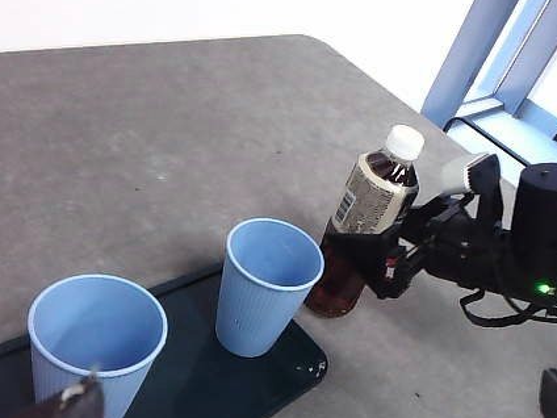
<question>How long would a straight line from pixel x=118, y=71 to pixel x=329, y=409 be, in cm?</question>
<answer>55.8</answer>
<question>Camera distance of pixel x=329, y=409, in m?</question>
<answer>0.525</answer>
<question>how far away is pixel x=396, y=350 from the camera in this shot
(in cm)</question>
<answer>60.9</answer>
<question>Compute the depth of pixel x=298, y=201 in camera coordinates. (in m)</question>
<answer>0.756</answer>
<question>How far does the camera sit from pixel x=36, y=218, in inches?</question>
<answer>23.5</answer>
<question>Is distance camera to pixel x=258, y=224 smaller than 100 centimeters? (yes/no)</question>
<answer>Yes.</answer>
